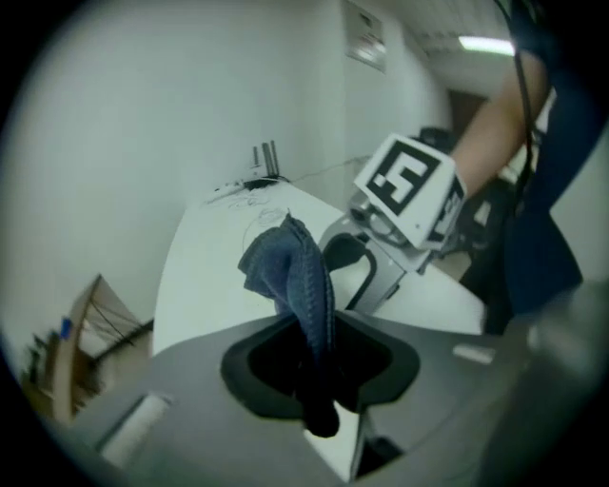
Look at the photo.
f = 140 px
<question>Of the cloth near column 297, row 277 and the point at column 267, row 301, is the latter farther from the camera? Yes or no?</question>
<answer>Yes</answer>
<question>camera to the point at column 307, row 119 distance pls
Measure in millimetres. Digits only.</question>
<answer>785</answer>
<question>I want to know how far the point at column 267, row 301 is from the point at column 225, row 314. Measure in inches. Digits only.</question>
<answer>3.4</answer>
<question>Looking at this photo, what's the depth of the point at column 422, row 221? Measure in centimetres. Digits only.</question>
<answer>7.8</answer>
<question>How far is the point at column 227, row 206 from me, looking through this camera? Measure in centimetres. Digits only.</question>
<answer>59.8</answer>
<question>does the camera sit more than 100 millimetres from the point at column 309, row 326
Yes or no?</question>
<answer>No</answer>
